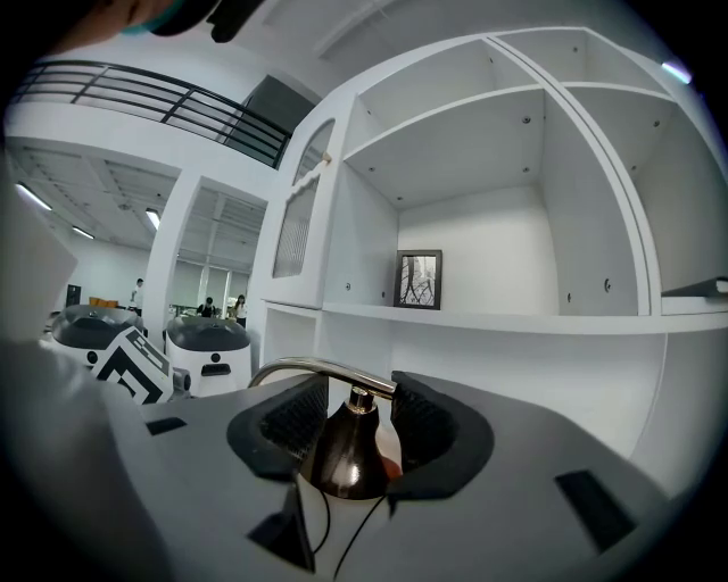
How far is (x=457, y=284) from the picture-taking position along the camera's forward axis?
36.7 centimetres

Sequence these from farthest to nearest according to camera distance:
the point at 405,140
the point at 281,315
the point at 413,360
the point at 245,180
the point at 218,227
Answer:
the point at 218,227 → the point at 245,180 → the point at 281,315 → the point at 413,360 → the point at 405,140

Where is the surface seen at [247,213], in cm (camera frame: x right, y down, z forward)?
(-164.0, -107.0, 203.7)

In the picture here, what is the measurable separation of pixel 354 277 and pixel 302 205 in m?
0.23

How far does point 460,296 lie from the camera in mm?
362

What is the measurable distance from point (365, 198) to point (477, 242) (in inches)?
10.98

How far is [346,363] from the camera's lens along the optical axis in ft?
1.07

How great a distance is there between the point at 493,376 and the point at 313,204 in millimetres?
533

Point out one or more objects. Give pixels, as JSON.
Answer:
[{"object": "dark cap", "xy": [345, 449]}]

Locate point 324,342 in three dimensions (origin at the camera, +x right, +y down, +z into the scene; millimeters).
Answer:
(-69, 94, 289)

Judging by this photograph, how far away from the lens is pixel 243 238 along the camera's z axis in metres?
2.87

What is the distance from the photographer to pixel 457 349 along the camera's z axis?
1.141 ft

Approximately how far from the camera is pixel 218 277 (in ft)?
15.53

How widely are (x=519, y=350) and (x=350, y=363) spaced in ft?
1.14

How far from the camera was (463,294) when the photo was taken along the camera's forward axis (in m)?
0.36

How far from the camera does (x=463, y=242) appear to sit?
368 mm

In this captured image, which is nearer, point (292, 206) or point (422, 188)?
point (422, 188)

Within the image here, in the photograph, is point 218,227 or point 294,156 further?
point 218,227
